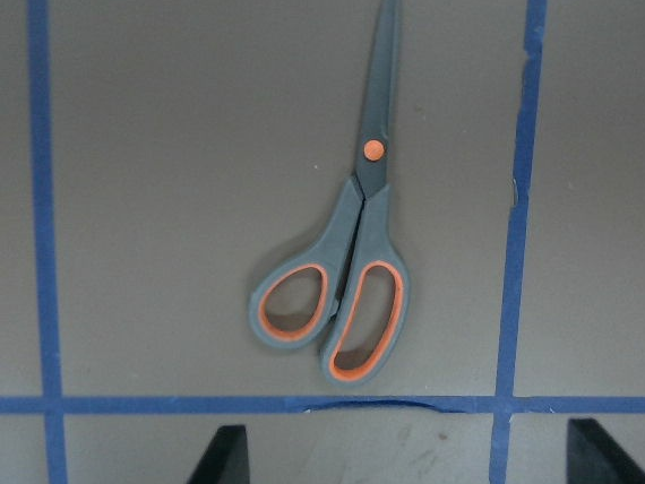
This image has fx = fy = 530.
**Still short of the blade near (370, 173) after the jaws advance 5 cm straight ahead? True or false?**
True.

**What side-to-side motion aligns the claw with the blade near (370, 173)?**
1.0 cm to the left.

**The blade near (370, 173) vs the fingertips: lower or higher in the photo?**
Higher.

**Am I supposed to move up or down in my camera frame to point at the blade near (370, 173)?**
Up.

